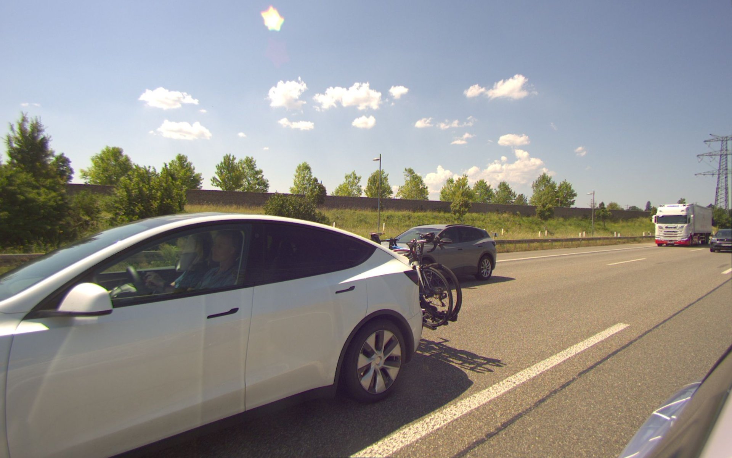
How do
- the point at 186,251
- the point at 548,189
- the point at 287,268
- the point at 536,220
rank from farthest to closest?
1. the point at 548,189
2. the point at 536,220
3. the point at 287,268
4. the point at 186,251

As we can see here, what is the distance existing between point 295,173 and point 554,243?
53113mm

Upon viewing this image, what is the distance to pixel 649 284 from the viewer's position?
10278mm

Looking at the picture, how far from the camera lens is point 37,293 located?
2409 millimetres

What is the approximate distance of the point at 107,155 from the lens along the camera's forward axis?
2054 inches

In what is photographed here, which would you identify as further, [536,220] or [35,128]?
[536,220]

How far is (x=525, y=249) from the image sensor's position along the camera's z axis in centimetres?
2556

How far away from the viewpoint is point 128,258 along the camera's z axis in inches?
123

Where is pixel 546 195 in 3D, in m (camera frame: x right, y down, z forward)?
(30.83, -4.57, 62.78)

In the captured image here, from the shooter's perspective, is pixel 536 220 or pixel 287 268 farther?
pixel 536 220

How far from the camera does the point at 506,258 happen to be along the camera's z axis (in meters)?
18.2

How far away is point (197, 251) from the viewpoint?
2495 mm

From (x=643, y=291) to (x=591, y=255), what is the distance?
12411 millimetres

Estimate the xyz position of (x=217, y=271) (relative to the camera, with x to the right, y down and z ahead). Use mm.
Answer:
(-1519, 477, 3989)

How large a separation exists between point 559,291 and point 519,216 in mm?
59297

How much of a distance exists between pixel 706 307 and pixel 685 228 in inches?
1361

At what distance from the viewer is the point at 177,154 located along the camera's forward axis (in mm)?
61726

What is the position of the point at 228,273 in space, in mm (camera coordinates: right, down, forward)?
(-1349, 473, 3845)

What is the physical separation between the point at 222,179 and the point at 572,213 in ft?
211

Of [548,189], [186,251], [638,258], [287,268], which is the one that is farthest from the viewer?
[548,189]

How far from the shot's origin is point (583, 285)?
10.1 metres

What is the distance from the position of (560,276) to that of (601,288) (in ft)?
7.01

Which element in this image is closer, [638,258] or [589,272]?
[589,272]
